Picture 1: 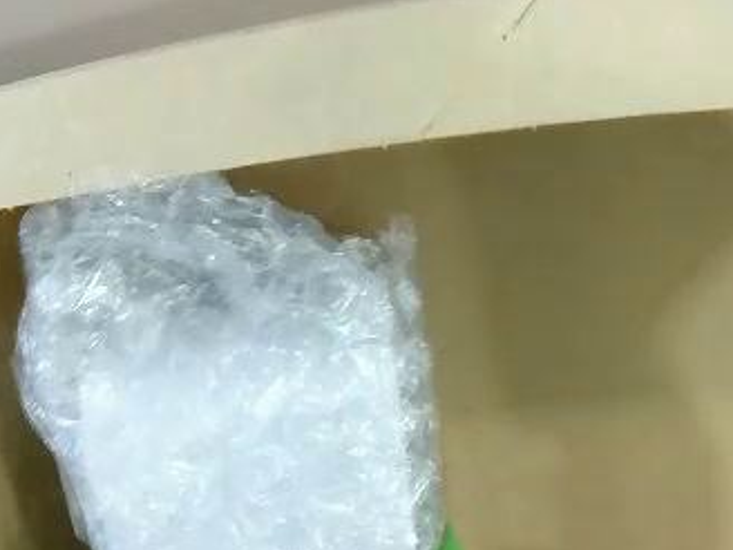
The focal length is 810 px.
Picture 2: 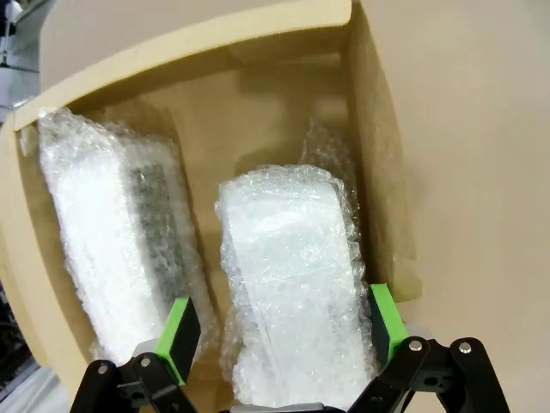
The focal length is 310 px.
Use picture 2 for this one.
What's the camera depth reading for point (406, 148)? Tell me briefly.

Somewhere near 18.6 centimeters.

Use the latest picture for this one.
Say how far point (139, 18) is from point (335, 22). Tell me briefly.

17.5 centimeters

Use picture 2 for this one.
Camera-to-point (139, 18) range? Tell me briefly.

Approximately 18.7 centimeters.

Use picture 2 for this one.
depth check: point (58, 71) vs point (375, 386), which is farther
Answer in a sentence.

My answer is point (58, 71).

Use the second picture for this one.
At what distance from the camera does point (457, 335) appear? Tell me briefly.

Depth: 21.3 centimeters.

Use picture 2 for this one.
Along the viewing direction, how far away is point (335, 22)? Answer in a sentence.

It's about 9.3 centimeters away.

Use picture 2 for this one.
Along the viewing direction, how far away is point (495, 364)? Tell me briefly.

Around 21.6 centimeters.

